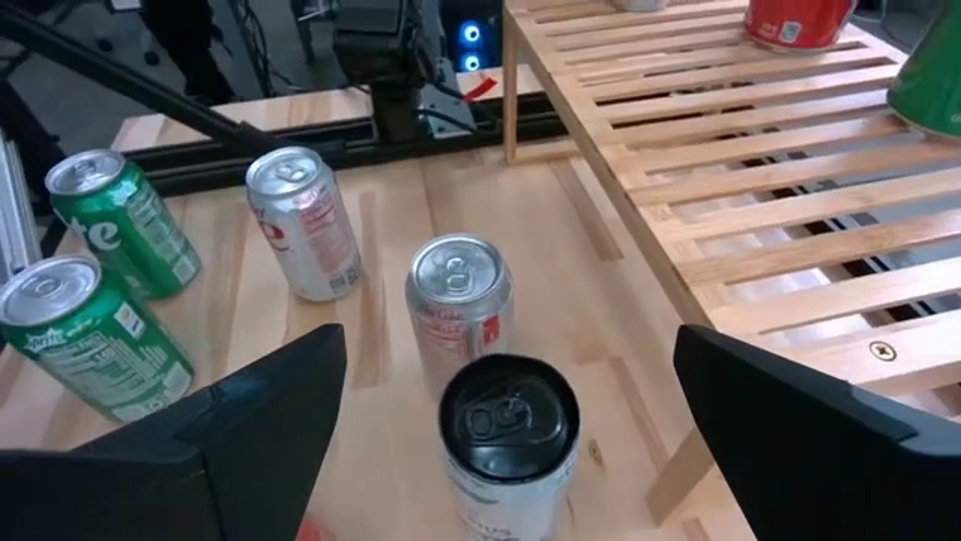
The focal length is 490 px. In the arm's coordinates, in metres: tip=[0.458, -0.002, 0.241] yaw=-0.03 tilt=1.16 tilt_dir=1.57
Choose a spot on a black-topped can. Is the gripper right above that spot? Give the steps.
Black-topped can: pixel (506, 438)
Where the gripper would land: (525, 506)
Error right in the picture ≈ -0.006 m
Error up in the picture ≈ 0.021 m
Picture right, in the arm's axes = (cos(yaw), sin(yaw)) = (cos(-0.03), sin(-0.03)) = (1.000, -0.030)
Picture up, in the arm's axes = (-sin(yaw), cos(yaw)) = (0.030, 1.000)
Move = error right × picture right + error up × picture up = -0.006 × (1.000, -0.030) + 0.021 × (0.030, 1.000) = (-0.005, 0.021) m
New position = tip + move = (0.458, -0.002) + (-0.005, 0.021) = (0.453, 0.019) m
Length of the move = √((-0.005)² + 0.021²) = 0.022 m
Lined up (within 0.02 m)? 0.022 ≥ 0.02, so no
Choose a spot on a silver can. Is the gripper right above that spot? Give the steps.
Silver can: pixel (458, 307)
Where the gripper would land: (525, 506)
Error right in the picture ≈ -0.029 m
Error up in the picture ≈ 0.114 m
Picture right, in the arm's axes = (cos(yaw), sin(yaw)) = (cos(-0.03), sin(-0.03)) = (1.000, -0.030)
Picture up, in the arm's axes = (-sin(yaw), cos(yaw)) = (0.030, 1.000)
Move = error right × picture right + error up × picture up = -0.029 × (1.000, -0.030) + 0.114 × (0.030, 1.000) = (-0.026, 0.115) m
New position = tip + move = (0.458, -0.002) + (-0.026, 0.115) = (0.432, 0.113) m
Length of the move = √((-0.026)² + 0.115²) = 0.118 m
Lined up (within 0.02 m)? 0.118 ≥ 0.02, so no
